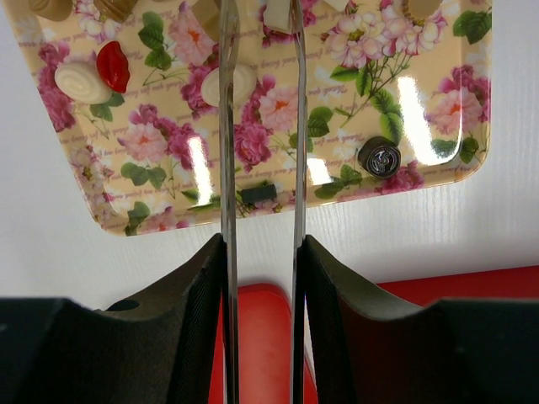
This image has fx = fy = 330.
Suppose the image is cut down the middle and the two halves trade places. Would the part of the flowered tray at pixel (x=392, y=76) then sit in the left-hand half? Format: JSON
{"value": "yes"}

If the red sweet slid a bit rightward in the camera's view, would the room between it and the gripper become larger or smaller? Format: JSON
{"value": "smaller"}

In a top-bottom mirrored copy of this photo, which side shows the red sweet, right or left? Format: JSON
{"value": "left"}

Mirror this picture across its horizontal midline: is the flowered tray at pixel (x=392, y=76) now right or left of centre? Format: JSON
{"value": "right"}

